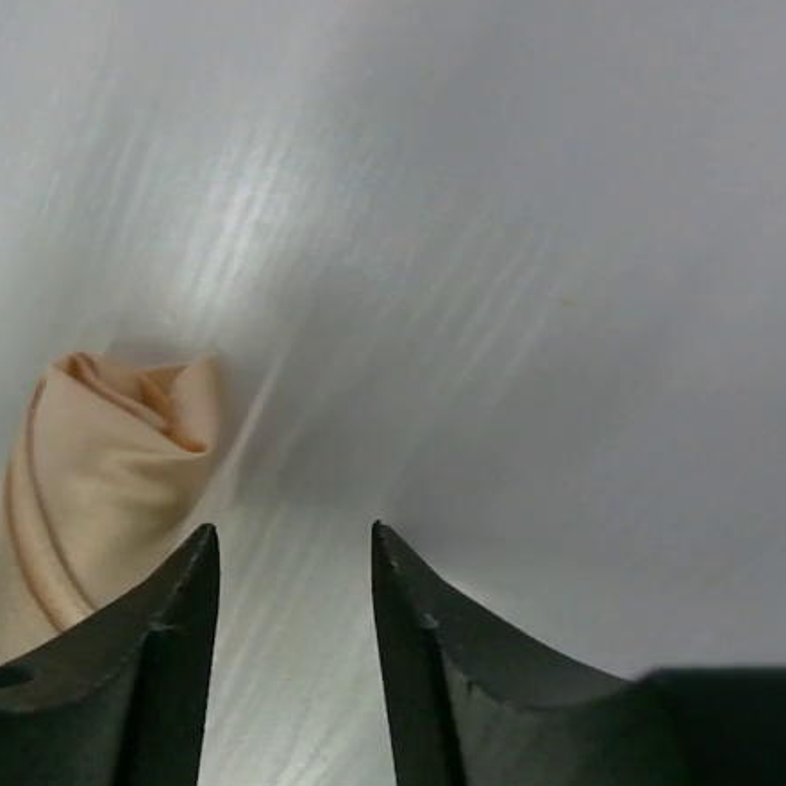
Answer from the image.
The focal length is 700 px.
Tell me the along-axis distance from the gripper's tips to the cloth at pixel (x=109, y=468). I'd say 0.8cm.
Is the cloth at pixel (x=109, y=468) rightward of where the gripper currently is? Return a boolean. false
